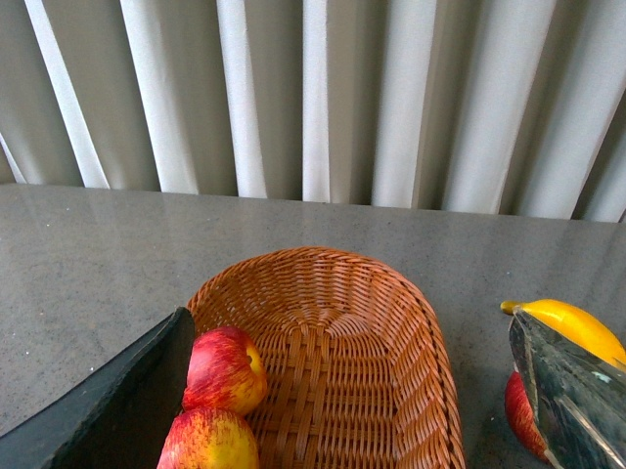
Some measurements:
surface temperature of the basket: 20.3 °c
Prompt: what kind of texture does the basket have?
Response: a woven wicker look

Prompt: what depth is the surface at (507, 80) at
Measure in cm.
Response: 53.5 cm

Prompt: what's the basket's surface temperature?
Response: 20.3 °c

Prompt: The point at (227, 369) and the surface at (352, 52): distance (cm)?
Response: 46.6 cm

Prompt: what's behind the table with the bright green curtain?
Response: the curtain isn't green, it's a pale whitish grey with folds.

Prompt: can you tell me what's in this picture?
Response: a brown basket with red and yellow fruit in it sits on a grey surface in front of a pale curtain, with a yellow fruit-like thing and something red off to the right near the gripper.

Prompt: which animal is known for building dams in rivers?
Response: the beaver

